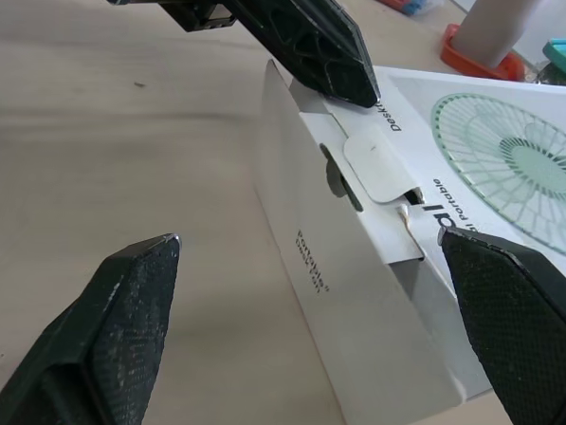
Can you tell if the spot at (0, 300) is more than 20 cm away from the camera?
No.
Can you tell if the spot at (523, 142) is more than 8 cm away from the camera?
Yes.
Can you tell if the spot at (277, 388) is more than 20 cm away from the camera?
No.
Can you tell if the spot at (332, 277) is more than 30 cm away from the camera?
No.
